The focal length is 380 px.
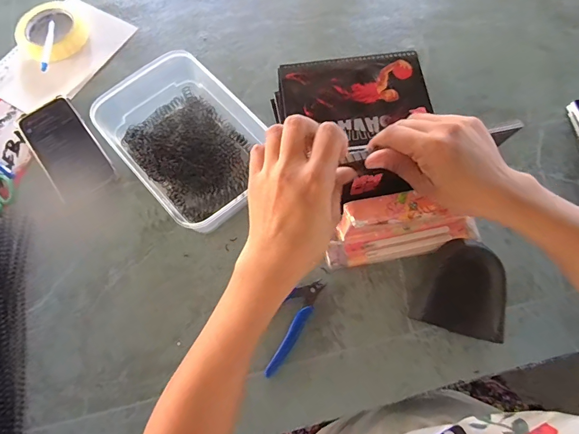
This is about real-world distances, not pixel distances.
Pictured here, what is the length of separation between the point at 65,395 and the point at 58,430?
0.112ft

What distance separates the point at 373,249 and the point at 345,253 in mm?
35

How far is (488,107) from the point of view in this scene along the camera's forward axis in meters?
0.556

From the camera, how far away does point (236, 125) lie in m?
0.525

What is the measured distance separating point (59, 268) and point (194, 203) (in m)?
0.190

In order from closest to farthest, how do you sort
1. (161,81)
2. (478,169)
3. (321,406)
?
(478,169)
(321,406)
(161,81)

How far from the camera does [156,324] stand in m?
0.457

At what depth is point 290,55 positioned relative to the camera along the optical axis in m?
0.594

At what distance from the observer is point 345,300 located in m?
0.457

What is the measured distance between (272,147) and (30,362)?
1.316ft

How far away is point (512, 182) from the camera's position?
289 mm

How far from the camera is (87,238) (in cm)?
49.3

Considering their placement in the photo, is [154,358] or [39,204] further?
[39,204]

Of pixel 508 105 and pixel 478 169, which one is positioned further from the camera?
pixel 508 105

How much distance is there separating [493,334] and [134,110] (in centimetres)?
53.6

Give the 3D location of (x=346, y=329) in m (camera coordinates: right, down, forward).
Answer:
(0.067, 0.133, 0.448)

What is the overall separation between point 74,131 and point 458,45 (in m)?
0.596

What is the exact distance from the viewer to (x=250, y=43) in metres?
0.605

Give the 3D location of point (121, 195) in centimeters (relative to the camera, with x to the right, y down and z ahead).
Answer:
(-22.6, -2.9, 50.9)

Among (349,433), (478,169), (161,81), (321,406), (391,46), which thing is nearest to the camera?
(478,169)

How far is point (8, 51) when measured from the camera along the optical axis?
63.4 centimetres

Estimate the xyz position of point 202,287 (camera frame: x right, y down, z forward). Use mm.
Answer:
(-108, 87, 467)
